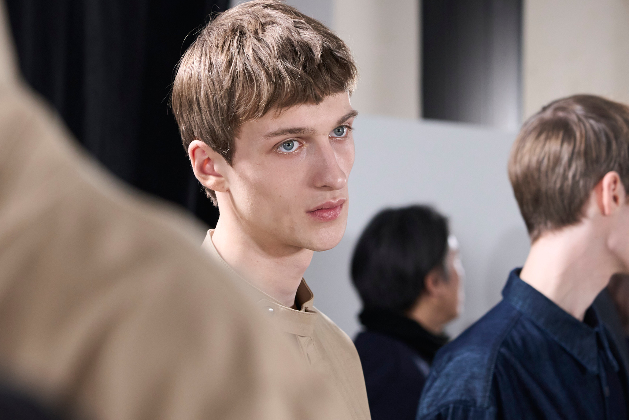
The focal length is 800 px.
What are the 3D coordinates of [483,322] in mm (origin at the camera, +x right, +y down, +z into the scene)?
(303, 202, 1432)

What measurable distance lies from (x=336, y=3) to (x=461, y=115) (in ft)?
4.19

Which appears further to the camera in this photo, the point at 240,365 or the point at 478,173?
the point at 478,173

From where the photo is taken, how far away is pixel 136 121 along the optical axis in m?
2.00

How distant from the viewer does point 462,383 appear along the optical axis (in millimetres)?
1309

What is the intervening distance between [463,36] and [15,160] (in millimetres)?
3374

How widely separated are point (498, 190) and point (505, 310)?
907 millimetres

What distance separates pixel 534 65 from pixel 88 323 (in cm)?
423

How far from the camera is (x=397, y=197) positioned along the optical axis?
7.24ft

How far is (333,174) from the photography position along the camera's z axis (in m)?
1.01

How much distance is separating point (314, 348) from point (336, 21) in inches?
137

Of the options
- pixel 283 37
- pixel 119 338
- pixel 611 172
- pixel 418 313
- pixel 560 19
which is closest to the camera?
pixel 119 338

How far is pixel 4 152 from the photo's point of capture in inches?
11.6

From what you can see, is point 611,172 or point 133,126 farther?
point 133,126

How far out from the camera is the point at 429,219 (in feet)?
7.05

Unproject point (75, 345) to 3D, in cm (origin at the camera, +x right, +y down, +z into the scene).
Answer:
(-8, 5, 28)

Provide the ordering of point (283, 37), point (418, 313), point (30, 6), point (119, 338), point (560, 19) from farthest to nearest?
point (560, 19)
point (418, 313)
point (30, 6)
point (283, 37)
point (119, 338)

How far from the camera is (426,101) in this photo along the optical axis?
353 centimetres

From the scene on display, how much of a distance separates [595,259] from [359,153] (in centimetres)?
89

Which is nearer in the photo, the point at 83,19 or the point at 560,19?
the point at 83,19

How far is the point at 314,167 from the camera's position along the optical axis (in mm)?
1004

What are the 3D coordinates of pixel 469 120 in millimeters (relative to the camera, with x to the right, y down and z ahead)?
(668, -386, 3421)

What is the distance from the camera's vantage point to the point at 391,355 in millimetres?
1903
